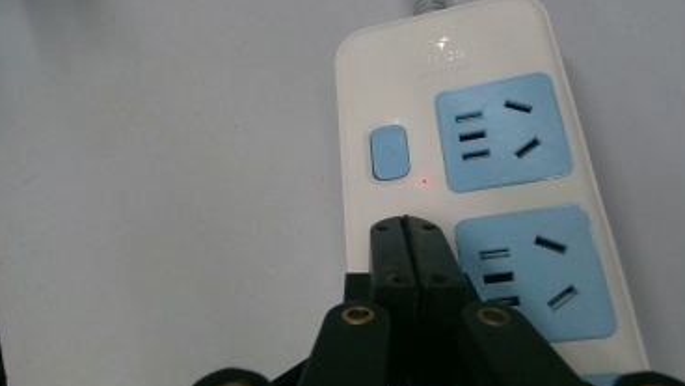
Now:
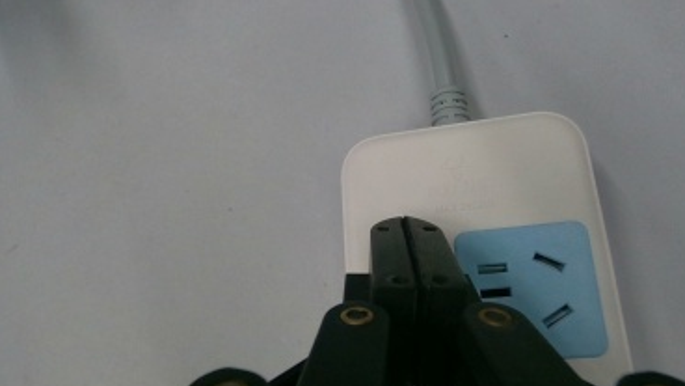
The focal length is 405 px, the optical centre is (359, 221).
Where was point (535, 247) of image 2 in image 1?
[509, 98]
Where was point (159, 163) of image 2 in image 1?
[171, 97]
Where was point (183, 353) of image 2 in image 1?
[190, 256]
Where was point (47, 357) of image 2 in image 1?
[61, 273]
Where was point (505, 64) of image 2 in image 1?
out of view
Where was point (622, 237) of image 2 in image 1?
[593, 117]
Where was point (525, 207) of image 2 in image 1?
[499, 68]
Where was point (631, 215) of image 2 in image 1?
[601, 98]
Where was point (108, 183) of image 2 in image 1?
[124, 119]
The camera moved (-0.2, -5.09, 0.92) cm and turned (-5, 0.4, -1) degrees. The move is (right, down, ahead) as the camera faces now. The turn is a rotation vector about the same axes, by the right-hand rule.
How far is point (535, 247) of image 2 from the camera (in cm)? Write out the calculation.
Match in image 1: (509, 98)
Lens distortion: small
Without the rotation = (509, 98) rotated by (5, -0.4, 1) degrees = (513, 61)
Parallax in y = 61 - 247 = -186 px
Pixels from centre = 61 - 221 = -160 px
Depth = (focal length · move down - pixels from centre · move ahead) / parallax = (405 · (-5.09) - (-160) · 0.92) / (-186) = (-2061.45 - (-147.2)) / (-186) = -1914.25 / (-186) = 10.3 cm
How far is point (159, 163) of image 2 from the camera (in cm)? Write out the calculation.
Match in image 1: (171, 97)
Lens distortion: small
Without the rotation = (171, 97) rotated by (5, -0.4, 1) degrees = (164, 53)
Parallax in y = 53 - 163 = -110 px
Pixels from centre = 53 - 221 = -168 px
Depth = (focal length · move down - pixels from centre · move ahead) / parallax = (405 · (-5.09) - (-168) · 0.92) / (-110) = (-2061.45 - (-154.56)) / (-110) = -1906.89 / (-110) = 17.3 cm
